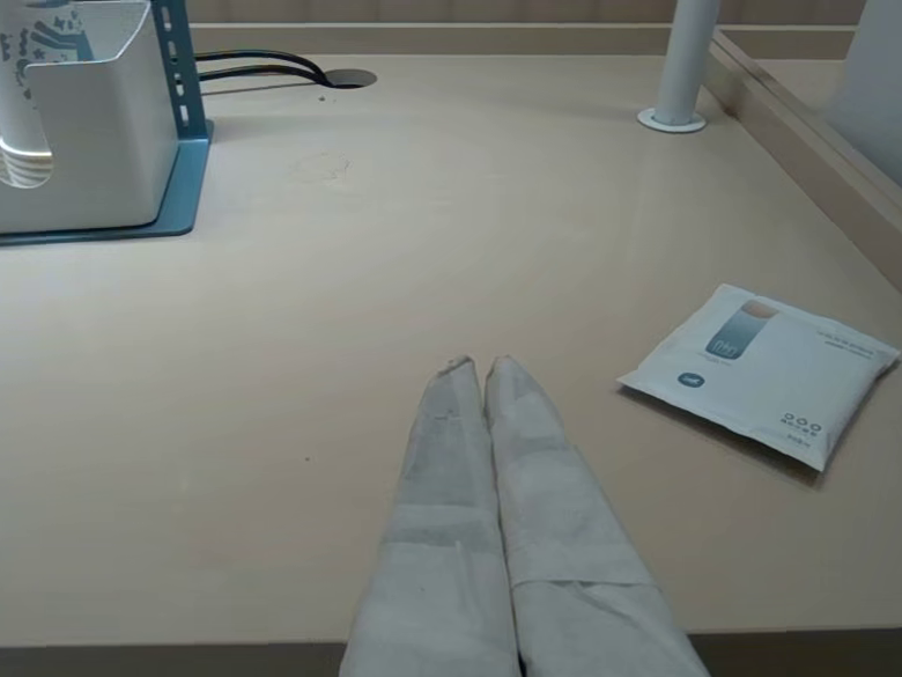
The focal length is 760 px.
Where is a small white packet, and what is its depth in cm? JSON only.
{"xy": [763, 366], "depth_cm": 38.2}
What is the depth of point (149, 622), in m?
0.28
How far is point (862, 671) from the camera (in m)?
0.30
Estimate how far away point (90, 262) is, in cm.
46.6
